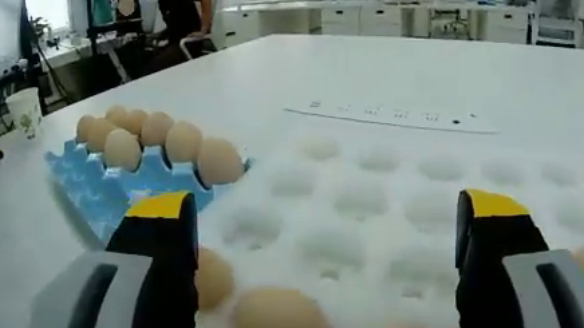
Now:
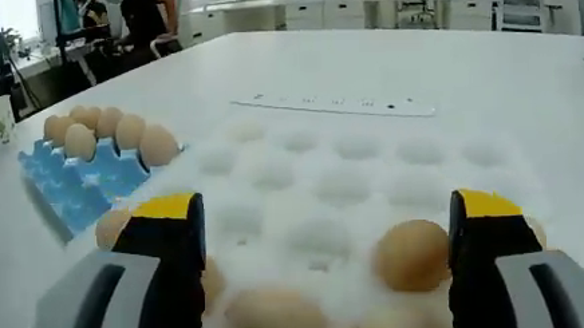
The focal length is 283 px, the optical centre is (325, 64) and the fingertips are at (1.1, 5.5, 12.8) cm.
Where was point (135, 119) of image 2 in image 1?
[189, 128]
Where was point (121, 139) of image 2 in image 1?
[172, 150]
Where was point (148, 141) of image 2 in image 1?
[206, 154]
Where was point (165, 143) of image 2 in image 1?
[227, 157]
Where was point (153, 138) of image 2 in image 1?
[212, 151]
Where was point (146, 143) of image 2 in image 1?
[204, 157]
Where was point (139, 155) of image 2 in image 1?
[196, 170]
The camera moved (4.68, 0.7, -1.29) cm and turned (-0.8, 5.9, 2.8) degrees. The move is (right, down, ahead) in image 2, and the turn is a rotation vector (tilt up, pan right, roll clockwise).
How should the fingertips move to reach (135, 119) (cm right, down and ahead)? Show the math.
Match in image 1: (189, 128)
Lens distortion: too large to triangulate
Depth ≈ 23.9 cm
Right of the camera ≈ -19.5 cm
Down from the camera ≈ 5.6 cm
From the fingertips = (right, down, depth) - fingertips = (-19.5, 5.6, 23.9) - (1.1, 5.5, 12.8) = (-20.6, 0.1, 11.1) cm
If I closed now, would that point be between the fingertips? no
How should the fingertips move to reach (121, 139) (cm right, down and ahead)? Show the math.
Match in image 1: (172, 150)
Lens distortion: too large to triangulate
Depth ≈ 22.2 cm
Right of the camera ≈ -20.5 cm
Down from the camera ≈ 7.5 cm
From the fingertips = (right, down, depth) - fingertips = (-20.5, 7.5, 22.2) - (1.1, 5.5, 12.8) = (-21.6, 2.0, 9.4) cm
If I closed now, would that point be between the fingertips? no
